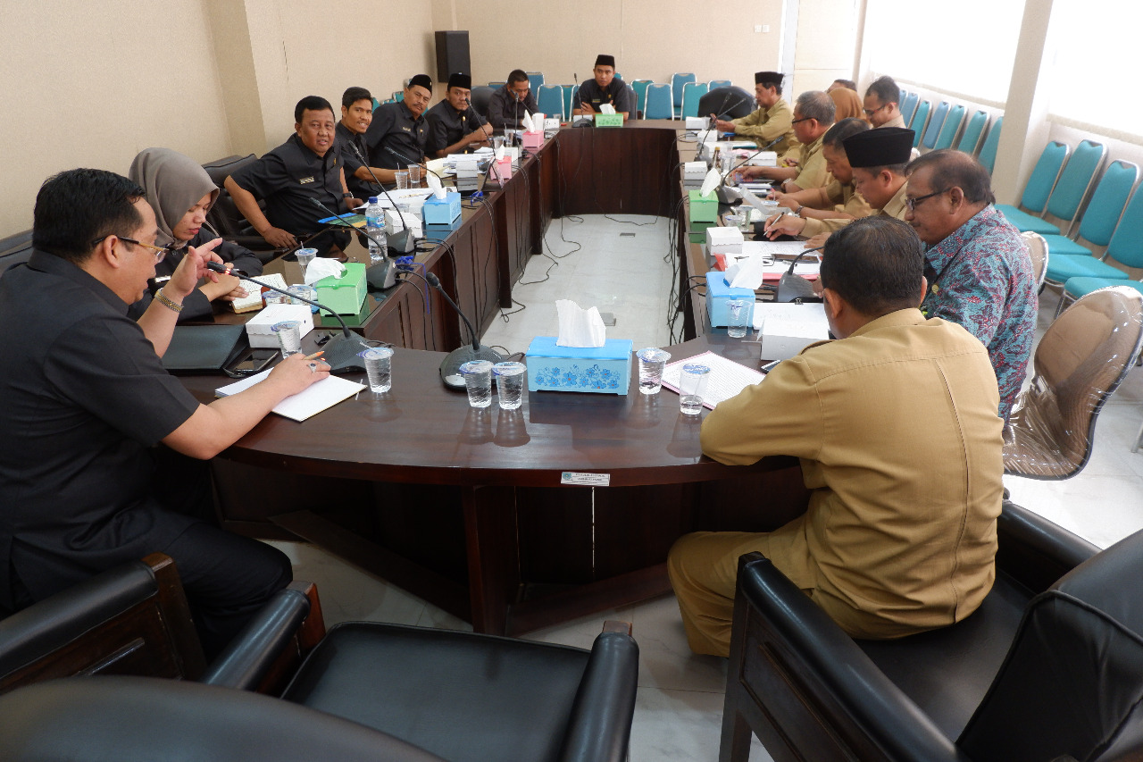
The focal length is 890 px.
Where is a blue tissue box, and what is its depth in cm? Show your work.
Position in the image: (579, 366)
Endpoints: (527, 365), (629, 369)
Span in pixels = sqrt((629 - 527)^2 + (369 - 365)^2) = 102 px
Real span ≈ 22.0 cm
Distance from the camera = focal length * real span / span in pixels = 890 * 22.0 / 102 = 192.0 cm
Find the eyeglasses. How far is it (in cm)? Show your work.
Position in the image: (137, 243)
Endpoints: (96, 238), (168, 251)
Span in pixels = sqrt((168 - 96)^2 + (251 - 238)^2) = 73 px
Real span ≈ 14.9 cm
Distance from the camera = focal length * real span / span in pixels = 890 * 14.9 / 73 = 181.7 cm
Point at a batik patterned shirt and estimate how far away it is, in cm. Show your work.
Position in the image: (988, 294)
Endpoints: (967, 223), (1011, 411)
Span in pixels = sqrt((1011 - 967)^2 + (411 - 223)^2) = 193 px
Real span ≈ 46.3 cm
Distance from the camera = focal length * real span / span in pixels = 890 * 46.3 / 193 = 213.5 cm
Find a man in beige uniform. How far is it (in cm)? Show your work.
Position in the image: (864, 460)
Endpoints: (828, 611), (919, 240)
Span in pixels = sqrt((919 - 828)^2 + (611 - 240)^2) = 382 px
Real span ≈ 67.7 cm
Distance from the camera = focal length * real span / span in pixels = 890 * 67.7 / 382 = 157.7 cm
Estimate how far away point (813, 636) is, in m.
1.386
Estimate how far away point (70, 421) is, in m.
1.630
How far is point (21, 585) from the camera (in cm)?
166.8
